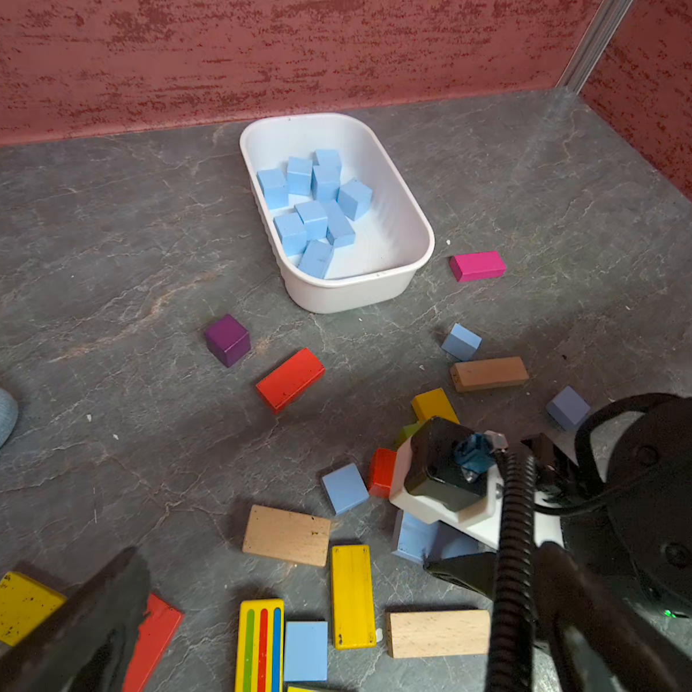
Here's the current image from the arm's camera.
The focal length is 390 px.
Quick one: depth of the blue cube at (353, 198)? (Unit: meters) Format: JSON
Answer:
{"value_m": 0.466}
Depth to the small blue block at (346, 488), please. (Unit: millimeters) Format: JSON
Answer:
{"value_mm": 314}
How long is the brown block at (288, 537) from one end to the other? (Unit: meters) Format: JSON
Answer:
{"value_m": 0.059}
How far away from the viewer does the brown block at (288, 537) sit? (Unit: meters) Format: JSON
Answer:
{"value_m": 0.278}
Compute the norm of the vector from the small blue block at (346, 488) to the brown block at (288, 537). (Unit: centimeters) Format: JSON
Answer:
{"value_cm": 5.9}
